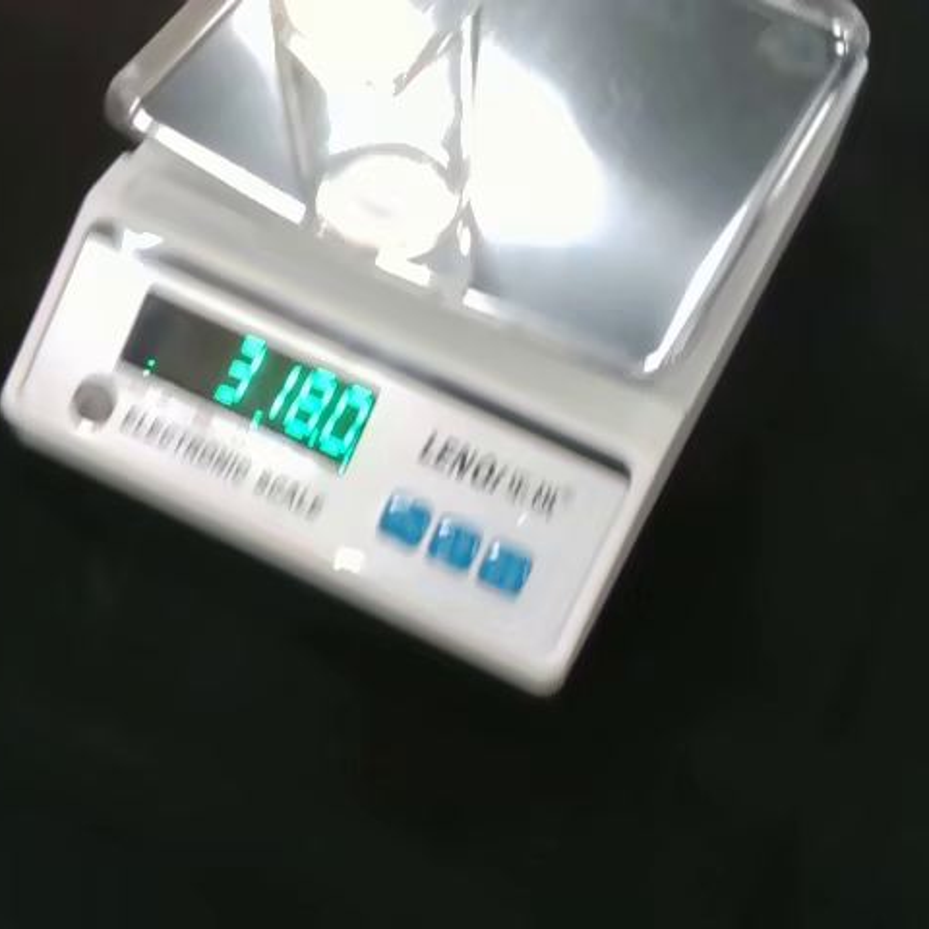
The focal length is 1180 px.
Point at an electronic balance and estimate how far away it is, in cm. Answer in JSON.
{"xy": [434, 331], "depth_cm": 33.8}
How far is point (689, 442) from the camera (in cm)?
39.3
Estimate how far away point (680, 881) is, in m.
0.333
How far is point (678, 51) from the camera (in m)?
0.367
